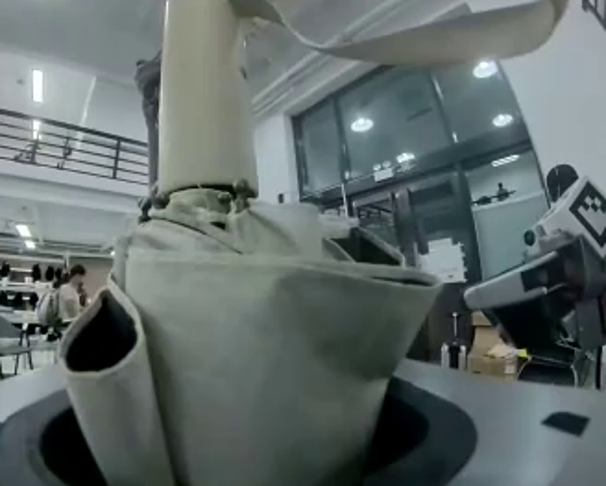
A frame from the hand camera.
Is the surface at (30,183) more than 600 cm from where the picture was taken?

No.

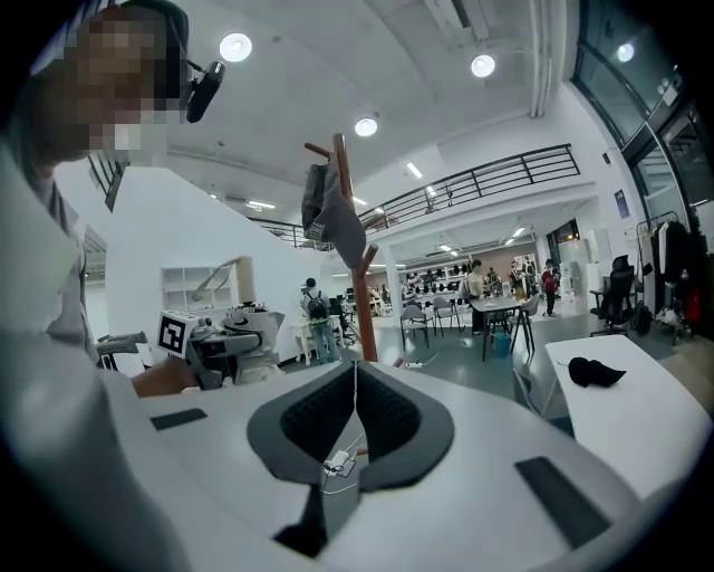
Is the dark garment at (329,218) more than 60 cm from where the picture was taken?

No.

